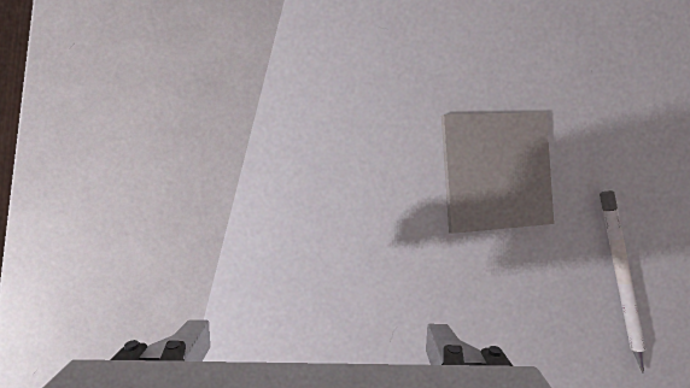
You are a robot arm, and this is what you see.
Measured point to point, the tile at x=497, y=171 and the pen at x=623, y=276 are 130 millimeters apart.
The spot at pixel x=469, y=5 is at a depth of 277 millimeters.
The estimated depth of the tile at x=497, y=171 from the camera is 275 millimeters.
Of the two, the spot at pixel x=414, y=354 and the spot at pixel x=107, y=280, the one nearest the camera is the spot at pixel x=107, y=280.
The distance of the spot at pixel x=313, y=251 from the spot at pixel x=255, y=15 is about 154 millimeters.
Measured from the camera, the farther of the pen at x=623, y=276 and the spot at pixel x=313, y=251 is the pen at x=623, y=276.
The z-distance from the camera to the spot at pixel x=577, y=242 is 294 millimeters.
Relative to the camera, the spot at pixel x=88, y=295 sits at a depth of 225 millimeters.
